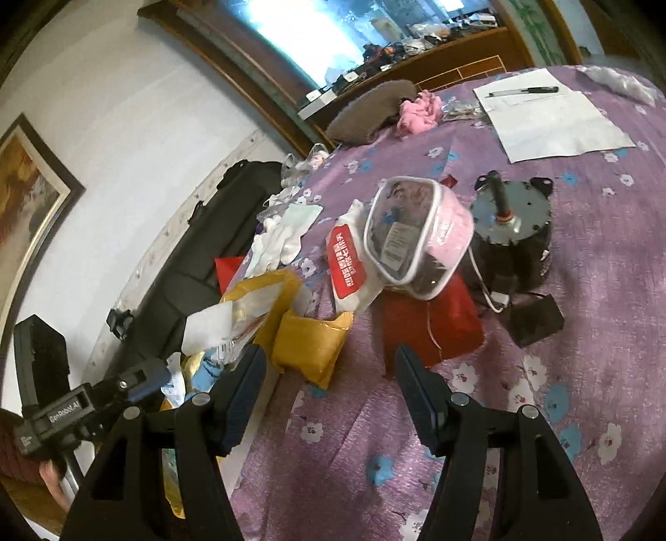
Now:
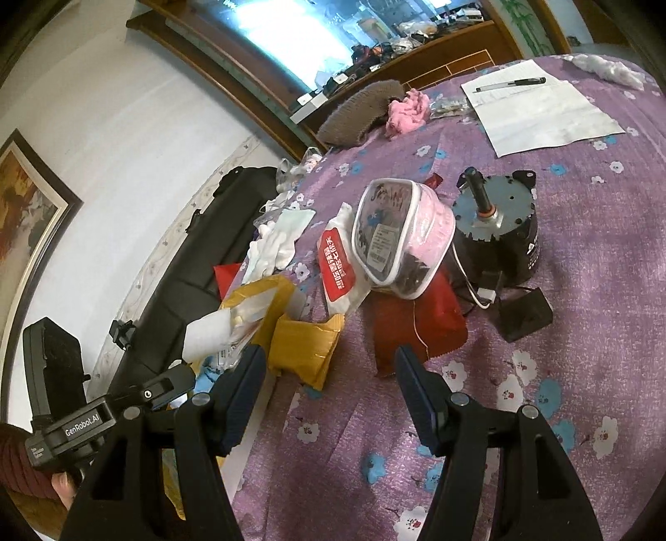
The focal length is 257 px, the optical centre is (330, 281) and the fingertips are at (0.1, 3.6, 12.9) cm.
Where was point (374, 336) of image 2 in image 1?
[383, 336]
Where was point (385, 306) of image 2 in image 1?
[397, 306]
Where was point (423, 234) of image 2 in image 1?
[443, 234]
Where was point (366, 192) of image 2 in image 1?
[380, 189]
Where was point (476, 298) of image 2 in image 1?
[490, 302]
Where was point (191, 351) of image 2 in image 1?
[190, 343]
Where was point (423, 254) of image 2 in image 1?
[442, 254]
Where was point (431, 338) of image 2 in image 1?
[445, 340]
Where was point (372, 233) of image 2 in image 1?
[387, 231]
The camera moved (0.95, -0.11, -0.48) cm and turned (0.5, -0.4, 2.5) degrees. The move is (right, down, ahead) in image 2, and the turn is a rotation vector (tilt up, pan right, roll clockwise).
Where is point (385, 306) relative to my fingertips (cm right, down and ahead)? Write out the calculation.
In image 1: (397, 306)
Lens distortion: small
With the camera's turn undone = (397, 306) rotated by (-0.5, 0.4, -2.5) degrees = (400, 305)
Parallax in x = 400 - 385 = 15 px
Pixels from centre = 400 - 330 = 70 px
Depth = (focal length * move right - pixels from centre * move ahead) / parallax = (257 * 0.95 - 70 * (-0.48)) / 15 = (244.15 - (-33.6)) / 15 = 277.75 / 15 = 18.5 cm
Right of the camera = (x - centre x) * depth / focal length = (385 - 330) * 18.5 / 257 = 4.0 cm
Down from the camera = (y - centre y) * depth / focal length = (306 - 281) * 18.5 / 257 = 1.8 cm
Offset = (right, down, depth) - fingertips = (4.0, 1.8, 18.5) - (0.1, 3.6, 12.9) = (3.9, -1.8, 5.6) cm
Is that point where the fingertips would close? no
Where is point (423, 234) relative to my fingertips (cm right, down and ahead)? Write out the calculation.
In image 1: (443, 234)
Lens distortion: too large to triangulate
Depth: about 12.9 cm
Right of the camera: about 4.9 cm
Down from the camera: about -2.5 cm
Offset = (right, down, depth) - fingertips = (4.9, -2.5, 12.9) - (0.1, 3.6, 12.9) = (4.8, -6.1, 0.0) cm
Is that point where the fingertips would close? no
